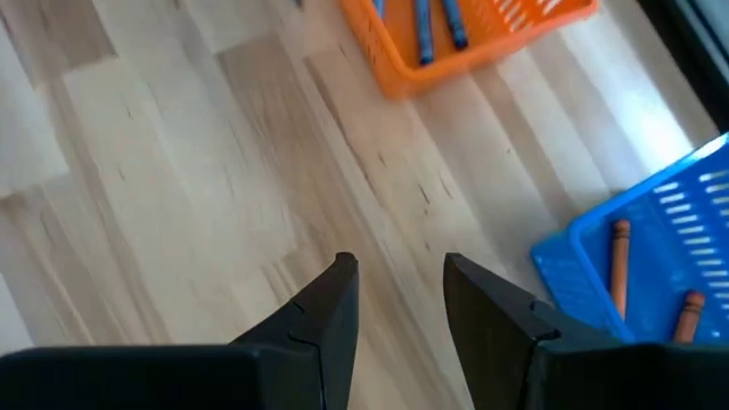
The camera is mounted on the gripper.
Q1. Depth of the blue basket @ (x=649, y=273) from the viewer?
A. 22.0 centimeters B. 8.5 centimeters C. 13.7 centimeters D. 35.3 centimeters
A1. A. 22.0 centimeters

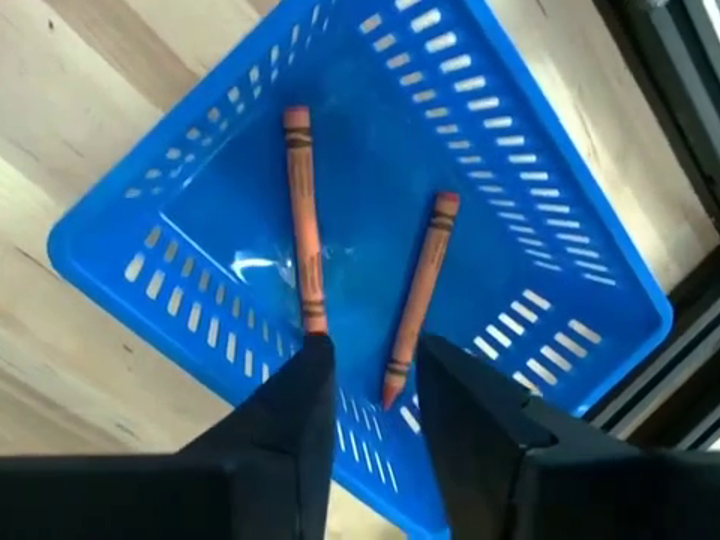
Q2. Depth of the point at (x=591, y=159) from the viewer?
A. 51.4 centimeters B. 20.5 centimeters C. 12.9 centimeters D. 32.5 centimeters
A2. B. 20.5 centimeters

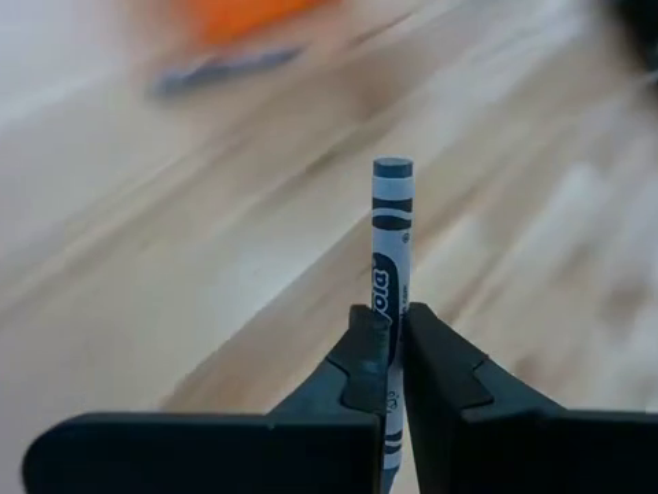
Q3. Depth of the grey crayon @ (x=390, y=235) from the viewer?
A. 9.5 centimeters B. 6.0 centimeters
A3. A. 9.5 centimeters

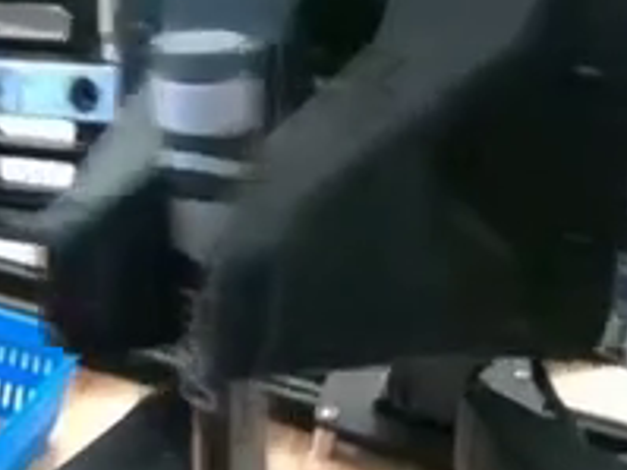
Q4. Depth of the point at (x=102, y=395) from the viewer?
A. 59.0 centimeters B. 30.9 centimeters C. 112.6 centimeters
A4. A. 59.0 centimeters

